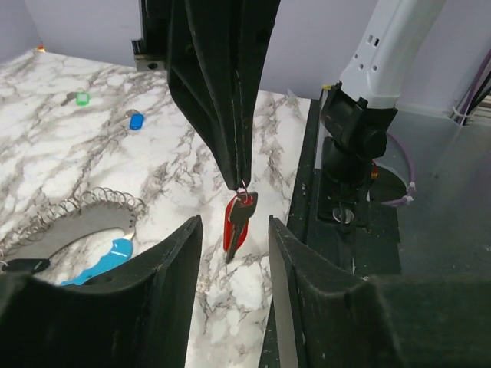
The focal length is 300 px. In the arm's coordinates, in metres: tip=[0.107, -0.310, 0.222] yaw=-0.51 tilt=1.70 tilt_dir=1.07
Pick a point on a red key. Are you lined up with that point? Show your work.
Red key: pixel (238, 221)
Spot straight below the gripper: (230, 363)
Error right in the picture ≈ 0.002 m
Error up in the picture ≈ 0.029 m
Picture right, in the arm's axes = (cos(yaw), sin(yaw)) = (cos(-0.51), sin(-0.51)) = (0.873, -0.488)
Picture up, in the arm's axes = (-sin(yaw), cos(yaw)) = (0.488, 0.873)
Move = error right × picture right + error up × picture up = 0.002 × (0.873, -0.488) + 0.029 × (0.488, 0.873) = (0.016, 0.024) m
Target = tip + move = (0.107, -0.310) + (0.016, 0.024) = (0.123, -0.286) m
Distance to move = √(0.016² + 0.024²) = 0.029 m
Lined up (within 0.02 m)? 0.029 ≥ 0.02, so no
